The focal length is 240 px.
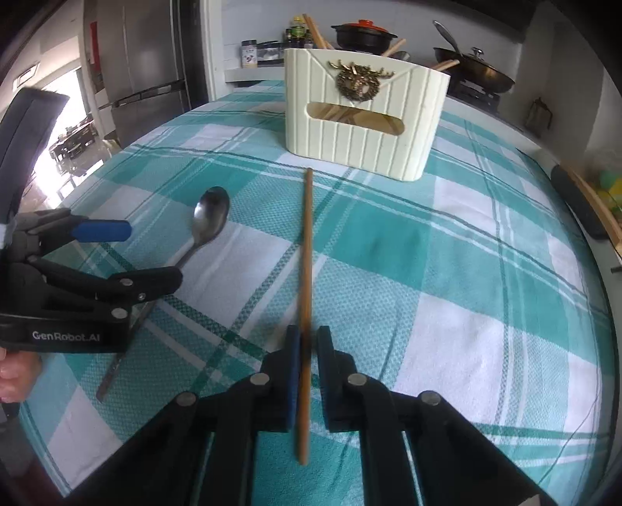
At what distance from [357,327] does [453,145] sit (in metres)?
0.384

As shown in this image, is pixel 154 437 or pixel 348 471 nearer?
pixel 154 437

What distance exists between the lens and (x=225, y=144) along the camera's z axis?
0.275 meters

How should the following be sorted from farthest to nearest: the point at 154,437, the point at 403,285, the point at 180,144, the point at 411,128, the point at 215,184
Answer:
the point at 180,144, the point at 215,184, the point at 411,128, the point at 403,285, the point at 154,437

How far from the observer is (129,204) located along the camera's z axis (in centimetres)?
20.5

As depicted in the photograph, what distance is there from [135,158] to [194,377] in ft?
1.189

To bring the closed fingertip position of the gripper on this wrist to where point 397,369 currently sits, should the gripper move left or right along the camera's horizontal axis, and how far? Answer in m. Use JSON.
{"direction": "right", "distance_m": 0.049}

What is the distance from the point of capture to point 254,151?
259mm

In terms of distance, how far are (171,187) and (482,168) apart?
437mm

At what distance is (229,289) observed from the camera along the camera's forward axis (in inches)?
5.68

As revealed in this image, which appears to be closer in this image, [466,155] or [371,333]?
[371,333]

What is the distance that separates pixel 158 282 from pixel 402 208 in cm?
20.0

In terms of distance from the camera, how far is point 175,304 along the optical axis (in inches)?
5.39

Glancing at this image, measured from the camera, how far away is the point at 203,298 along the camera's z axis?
0.140 m

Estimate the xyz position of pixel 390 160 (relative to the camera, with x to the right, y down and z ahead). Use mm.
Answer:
(84, -110, 213)

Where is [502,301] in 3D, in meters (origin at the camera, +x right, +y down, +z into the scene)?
(0.155, 0.025, 0.141)

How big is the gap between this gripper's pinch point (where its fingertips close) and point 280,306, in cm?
2.5

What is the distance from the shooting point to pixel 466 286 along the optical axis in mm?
150

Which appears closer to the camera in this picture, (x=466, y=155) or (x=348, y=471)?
(x=348, y=471)

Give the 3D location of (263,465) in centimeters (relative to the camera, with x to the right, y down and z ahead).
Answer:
(-2.1, 9.4, 8.5)

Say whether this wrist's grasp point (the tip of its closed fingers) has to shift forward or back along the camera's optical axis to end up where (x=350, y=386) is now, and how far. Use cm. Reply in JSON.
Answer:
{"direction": "back", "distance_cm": 5.5}

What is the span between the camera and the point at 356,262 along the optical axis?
16.2cm

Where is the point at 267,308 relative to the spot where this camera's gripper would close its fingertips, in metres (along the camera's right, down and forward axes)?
(-0.024, -0.014, 0.009)

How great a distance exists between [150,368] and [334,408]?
0.360 feet

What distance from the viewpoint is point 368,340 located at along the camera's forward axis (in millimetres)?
128

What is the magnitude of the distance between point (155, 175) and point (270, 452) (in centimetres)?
30.5

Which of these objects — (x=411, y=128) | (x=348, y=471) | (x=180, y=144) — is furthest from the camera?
(x=180, y=144)
